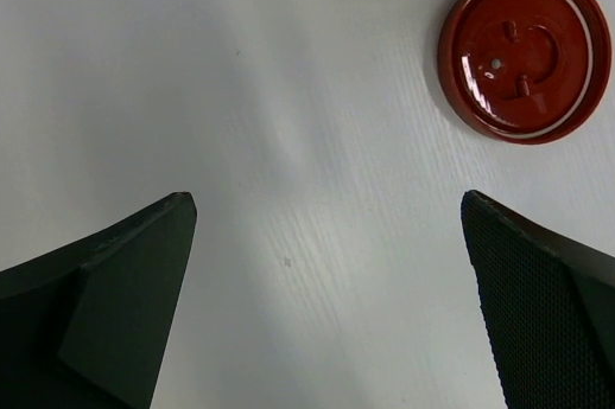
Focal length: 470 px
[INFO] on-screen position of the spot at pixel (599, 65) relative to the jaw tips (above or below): Above.
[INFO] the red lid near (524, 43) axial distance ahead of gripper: 17.1cm.
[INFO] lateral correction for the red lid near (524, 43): Right.
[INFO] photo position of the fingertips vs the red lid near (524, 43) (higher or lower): Lower.
